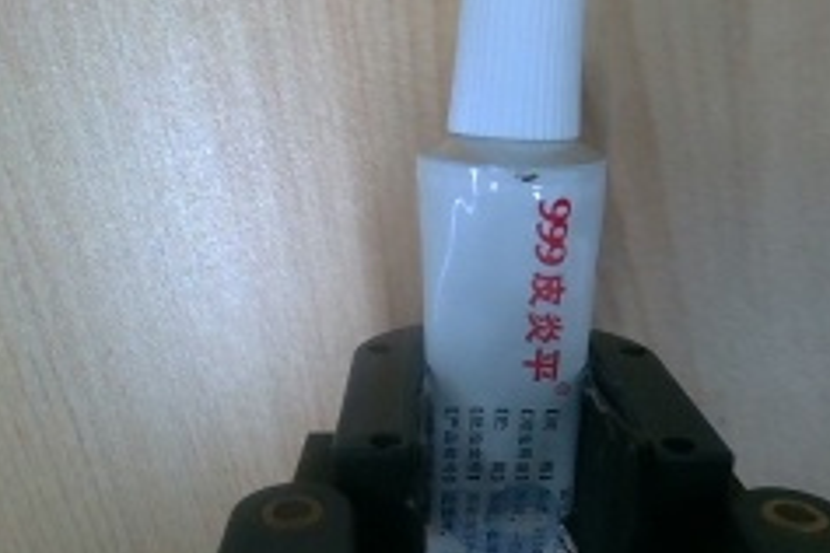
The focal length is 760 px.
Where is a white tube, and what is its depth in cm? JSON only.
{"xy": [509, 190], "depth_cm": 7.4}
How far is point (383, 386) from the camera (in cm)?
8.4
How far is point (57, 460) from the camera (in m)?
0.125
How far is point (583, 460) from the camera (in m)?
0.087
